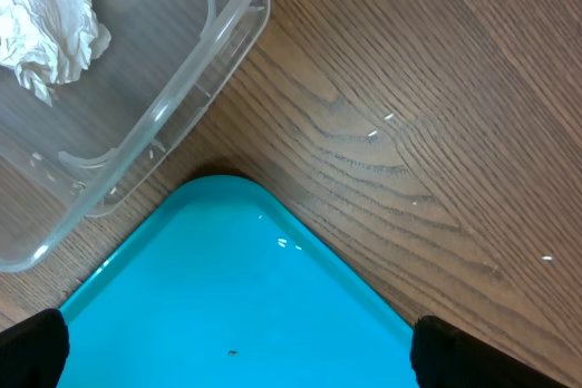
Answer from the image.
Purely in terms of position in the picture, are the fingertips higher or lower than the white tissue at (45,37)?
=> lower
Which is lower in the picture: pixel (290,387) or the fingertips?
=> pixel (290,387)
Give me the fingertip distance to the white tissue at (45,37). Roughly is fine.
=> 18 cm
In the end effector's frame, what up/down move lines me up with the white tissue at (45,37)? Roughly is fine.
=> up: 7 cm
